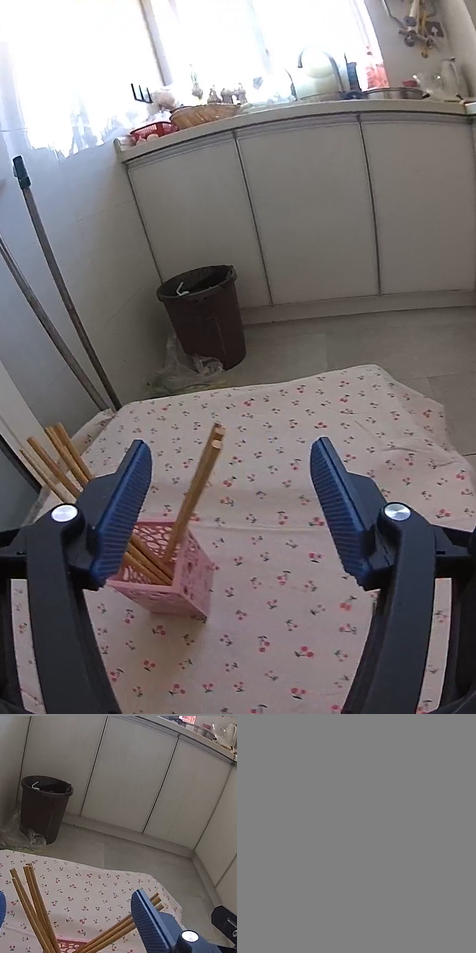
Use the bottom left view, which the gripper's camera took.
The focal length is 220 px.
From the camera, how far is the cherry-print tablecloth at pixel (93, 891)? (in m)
About 0.528m from the camera.
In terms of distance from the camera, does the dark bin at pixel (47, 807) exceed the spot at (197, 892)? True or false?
False
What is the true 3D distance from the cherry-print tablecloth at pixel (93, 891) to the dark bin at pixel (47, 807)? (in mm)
The distance is about 559mm.
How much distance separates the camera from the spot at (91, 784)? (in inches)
The spot at (91, 784) sits about 46.8in away.
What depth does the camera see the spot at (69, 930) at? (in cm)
40.4cm.
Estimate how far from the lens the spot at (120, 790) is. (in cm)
122.0cm.
